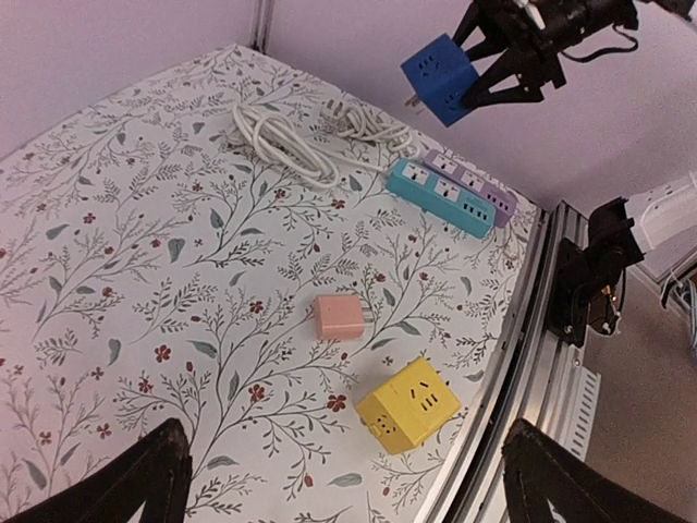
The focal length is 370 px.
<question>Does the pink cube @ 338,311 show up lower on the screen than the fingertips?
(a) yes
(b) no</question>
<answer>(b) no</answer>
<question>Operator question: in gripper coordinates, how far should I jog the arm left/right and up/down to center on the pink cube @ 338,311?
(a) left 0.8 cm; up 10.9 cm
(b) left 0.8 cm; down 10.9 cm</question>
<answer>(b) left 0.8 cm; down 10.9 cm</answer>
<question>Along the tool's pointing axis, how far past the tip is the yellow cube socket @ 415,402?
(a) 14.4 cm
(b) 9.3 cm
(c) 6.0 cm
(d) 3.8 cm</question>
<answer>(a) 14.4 cm</answer>
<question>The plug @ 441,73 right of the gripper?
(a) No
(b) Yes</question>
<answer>(b) Yes</answer>
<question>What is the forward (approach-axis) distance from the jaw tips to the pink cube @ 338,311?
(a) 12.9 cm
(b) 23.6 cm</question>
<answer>(b) 23.6 cm</answer>
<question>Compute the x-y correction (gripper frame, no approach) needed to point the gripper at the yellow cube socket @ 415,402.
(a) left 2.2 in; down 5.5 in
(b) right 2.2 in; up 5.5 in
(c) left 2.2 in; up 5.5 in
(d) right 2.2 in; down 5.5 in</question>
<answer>(d) right 2.2 in; down 5.5 in</answer>
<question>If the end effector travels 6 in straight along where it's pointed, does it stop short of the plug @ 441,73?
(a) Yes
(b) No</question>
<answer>(a) Yes</answer>
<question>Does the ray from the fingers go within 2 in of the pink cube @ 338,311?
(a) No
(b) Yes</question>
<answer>(a) No</answer>
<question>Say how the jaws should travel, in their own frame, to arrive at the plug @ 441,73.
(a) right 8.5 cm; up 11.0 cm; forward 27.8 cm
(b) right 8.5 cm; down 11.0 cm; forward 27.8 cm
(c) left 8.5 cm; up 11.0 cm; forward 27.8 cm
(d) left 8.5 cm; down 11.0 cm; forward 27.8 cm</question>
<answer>(a) right 8.5 cm; up 11.0 cm; forward 27.8 cm</answer>
